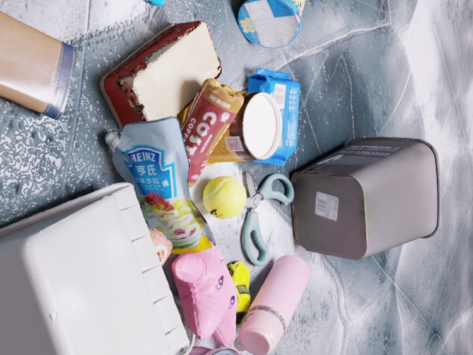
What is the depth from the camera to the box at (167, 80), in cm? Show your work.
Edges: (112, 115), (212, 39)
Actual span across the view ≈ 16.2 cm
Apparent span = √((212 - 112)² + (115 - 39)²) = 126 px
Focal length ≈ 580 px
Depth = focal length × actual span / apparent span = 580 × 16.2 / 126 = 74.6 cm
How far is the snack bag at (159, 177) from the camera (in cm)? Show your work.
Edges: (139, 122), (177, 254)
Actual span across the view ≈ 17.5 cm
Apparent span = √((177 - 139)² + (254 - 122)²) = 137 px
Depth = focal length × actual span / apparent span = 580 × 17.5 / 137 = 74.1 cm
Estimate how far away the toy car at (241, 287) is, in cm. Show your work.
Edges: (231, 262), (240, 323)
Actual span across the view ≈ 10.1 cm
Apparent span = √((240 - 231)² + (323 - 262)²) = 62 px
Depth = focal length × actual span / apparent span = 580 × 10.1 / 62 = 94.5 cm
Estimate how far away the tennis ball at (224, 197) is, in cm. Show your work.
Edges: (202, 197), (247, 197)
Actual span across the view ≈ 6.6 cm
Apparent span = 247 - 202 = 45 px
Depth = focal length × actual span / apparent span = 580 × 6.6 / 45 = 85.1 cm
